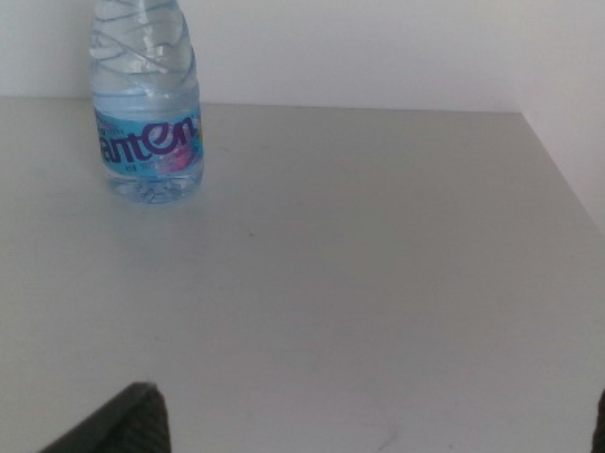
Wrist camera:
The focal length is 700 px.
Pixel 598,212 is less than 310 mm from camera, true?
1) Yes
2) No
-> 2
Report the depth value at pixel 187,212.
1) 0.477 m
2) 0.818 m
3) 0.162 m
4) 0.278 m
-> 1
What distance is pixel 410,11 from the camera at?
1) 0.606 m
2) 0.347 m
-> 1
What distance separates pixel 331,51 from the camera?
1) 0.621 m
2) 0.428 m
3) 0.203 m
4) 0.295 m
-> 1
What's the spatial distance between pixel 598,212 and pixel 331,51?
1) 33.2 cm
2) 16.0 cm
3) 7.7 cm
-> 1
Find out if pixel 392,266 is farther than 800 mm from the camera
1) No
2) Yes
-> 1
